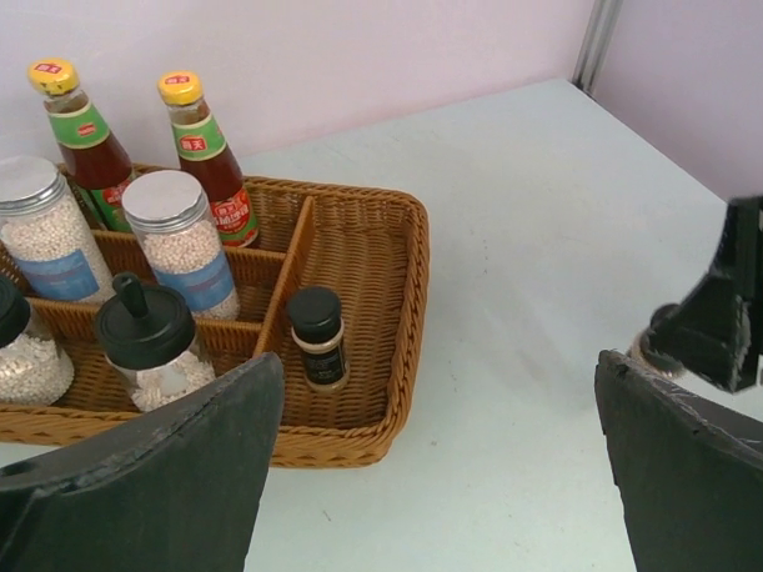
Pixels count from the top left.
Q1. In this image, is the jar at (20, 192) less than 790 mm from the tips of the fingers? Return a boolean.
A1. True

